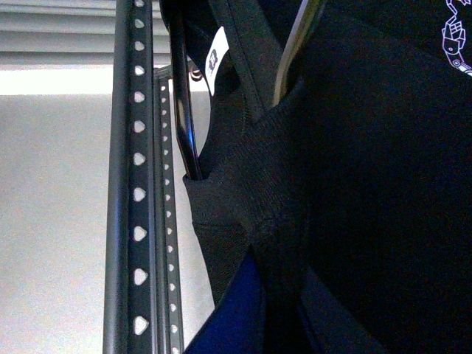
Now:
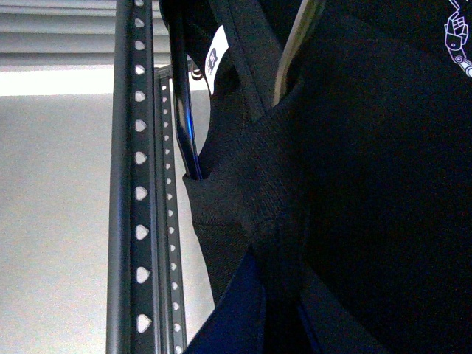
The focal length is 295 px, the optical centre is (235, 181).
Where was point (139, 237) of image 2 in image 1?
[136, 239]
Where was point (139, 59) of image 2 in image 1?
[139, 59]
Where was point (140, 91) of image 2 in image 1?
[139, 92]
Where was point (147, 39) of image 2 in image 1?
[146, 40]
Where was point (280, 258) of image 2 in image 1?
on the gripper
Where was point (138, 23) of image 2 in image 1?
[137, 23]
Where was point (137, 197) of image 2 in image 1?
[135, 198]
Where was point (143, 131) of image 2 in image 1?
[142, 132]
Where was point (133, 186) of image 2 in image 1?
[131, 188]
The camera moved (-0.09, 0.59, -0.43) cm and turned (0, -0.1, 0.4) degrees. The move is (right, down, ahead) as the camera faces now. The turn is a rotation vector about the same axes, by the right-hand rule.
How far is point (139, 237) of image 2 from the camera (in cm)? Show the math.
Match in image 1: (136, 239)
Lens distortion: small
With the camera's turn undone = (136, 239) rotated by (0, 0.1, -0.4) degrees = (137, 240)
Parallax in y = 240 - 237 = 3 px, too small to triangulate
Estimated depth ≈ 34.3 cm
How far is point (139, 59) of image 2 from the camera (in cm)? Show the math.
Match in image 1: (139, 59)
Lens distortion: small
With the camera's turn undone = (139, 59) rotated by (0, 0.1, -0.4) degrees = (139, 60)
Parallax in y = 60 - 59 = 1 px, too small to triangulate
Estimated depth ≈ 42.4 cm
